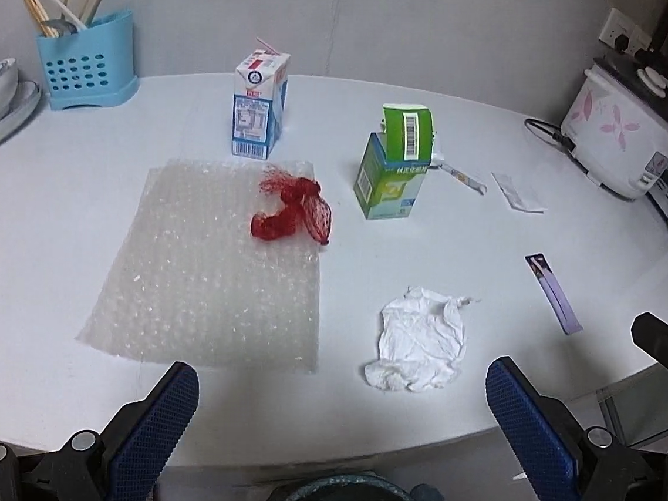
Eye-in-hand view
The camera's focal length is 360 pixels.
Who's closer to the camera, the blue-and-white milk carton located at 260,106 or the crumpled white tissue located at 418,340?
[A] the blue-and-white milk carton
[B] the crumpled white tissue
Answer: [B]
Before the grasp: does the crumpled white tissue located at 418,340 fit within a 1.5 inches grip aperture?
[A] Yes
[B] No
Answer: [B]
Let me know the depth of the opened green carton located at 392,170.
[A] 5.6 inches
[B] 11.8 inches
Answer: [B]
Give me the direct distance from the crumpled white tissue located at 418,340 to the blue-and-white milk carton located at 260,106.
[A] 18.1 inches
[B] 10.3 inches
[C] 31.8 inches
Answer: [B]
